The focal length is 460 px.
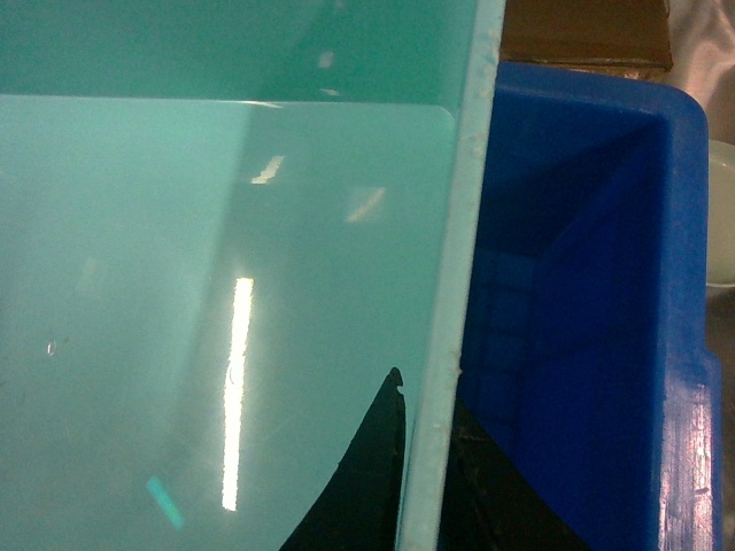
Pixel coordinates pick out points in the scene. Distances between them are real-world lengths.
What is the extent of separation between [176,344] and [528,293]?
0.872 ft

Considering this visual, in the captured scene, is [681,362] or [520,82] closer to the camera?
[681,362]

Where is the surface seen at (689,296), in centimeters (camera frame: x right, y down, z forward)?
(11.5, 0.4, 16.7)

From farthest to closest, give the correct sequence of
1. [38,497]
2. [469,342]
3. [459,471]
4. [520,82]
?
[469,342], [520,82], [38,497], [459,471]

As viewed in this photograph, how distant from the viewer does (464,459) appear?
0.075 meters

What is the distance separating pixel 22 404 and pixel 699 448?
0.236 metres

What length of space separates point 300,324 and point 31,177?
0.415 feet

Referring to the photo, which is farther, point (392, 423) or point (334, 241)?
point (334, 241)

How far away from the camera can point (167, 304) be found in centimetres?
16.7

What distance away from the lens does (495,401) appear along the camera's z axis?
0.332 metres

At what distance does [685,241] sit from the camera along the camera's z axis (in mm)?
173

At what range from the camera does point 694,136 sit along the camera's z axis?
187 millimetres

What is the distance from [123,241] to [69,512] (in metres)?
0.095

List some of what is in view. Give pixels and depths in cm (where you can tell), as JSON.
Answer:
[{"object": "brown box", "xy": [586, 32], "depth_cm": 45.4}, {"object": "dark-blue crate", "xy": [574, 288]}]

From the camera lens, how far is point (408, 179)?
161mm

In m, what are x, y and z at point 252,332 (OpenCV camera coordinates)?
(-0.043, 0.016, 0.160)

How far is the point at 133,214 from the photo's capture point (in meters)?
0.174

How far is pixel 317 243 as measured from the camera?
6.42 inches
